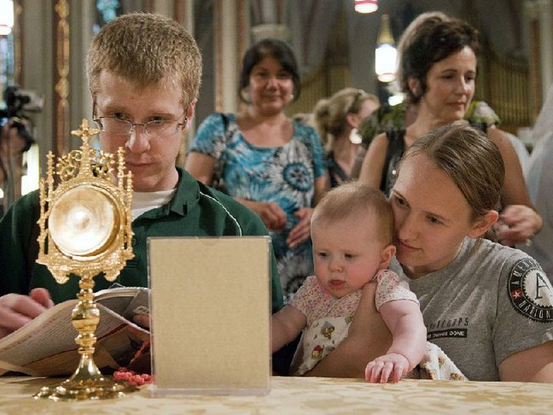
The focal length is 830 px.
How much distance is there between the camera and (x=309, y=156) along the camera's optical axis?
3.58 m

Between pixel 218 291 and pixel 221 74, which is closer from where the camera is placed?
pixel 218 291

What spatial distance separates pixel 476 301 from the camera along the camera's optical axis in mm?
1737

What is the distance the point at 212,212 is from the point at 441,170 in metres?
0.50

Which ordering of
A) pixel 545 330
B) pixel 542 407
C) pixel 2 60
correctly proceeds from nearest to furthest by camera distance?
1. pixel 542 407
2. pixel 545 330
3. pixel 2 60

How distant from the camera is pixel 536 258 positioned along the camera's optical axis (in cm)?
313

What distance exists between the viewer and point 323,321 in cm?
173

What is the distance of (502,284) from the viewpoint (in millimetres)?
1739

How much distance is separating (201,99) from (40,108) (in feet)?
30.1

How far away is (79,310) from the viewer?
1161mm

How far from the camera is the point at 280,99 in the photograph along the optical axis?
3548 mm

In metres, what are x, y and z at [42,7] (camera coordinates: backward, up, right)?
(-8.90, 2.15, -2.52)

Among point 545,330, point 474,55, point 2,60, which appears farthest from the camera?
point 2,60

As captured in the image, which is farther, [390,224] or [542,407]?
[390,224]

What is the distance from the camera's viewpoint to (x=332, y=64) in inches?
731

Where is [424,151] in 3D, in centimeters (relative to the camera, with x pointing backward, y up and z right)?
(-176, 12, 31)

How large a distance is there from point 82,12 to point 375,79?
9.96m

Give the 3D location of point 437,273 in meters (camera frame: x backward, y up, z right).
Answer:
(-1.81, -0.14, 0.35)

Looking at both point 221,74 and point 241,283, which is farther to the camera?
point 221,74

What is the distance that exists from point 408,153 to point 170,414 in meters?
0.94

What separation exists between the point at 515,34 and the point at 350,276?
1693 centimetres

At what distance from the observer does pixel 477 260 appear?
181cm

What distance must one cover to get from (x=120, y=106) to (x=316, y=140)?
80.3 inches
